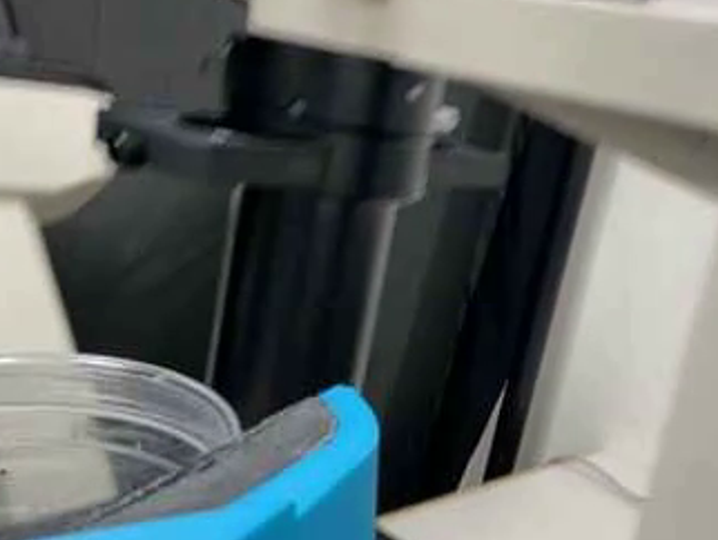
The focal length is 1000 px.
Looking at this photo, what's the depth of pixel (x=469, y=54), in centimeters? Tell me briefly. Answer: It's roughly 22.9 centimeters from the lens.
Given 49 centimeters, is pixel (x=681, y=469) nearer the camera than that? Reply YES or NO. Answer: YES
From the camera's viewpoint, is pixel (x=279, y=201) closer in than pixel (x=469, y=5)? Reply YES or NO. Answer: NO
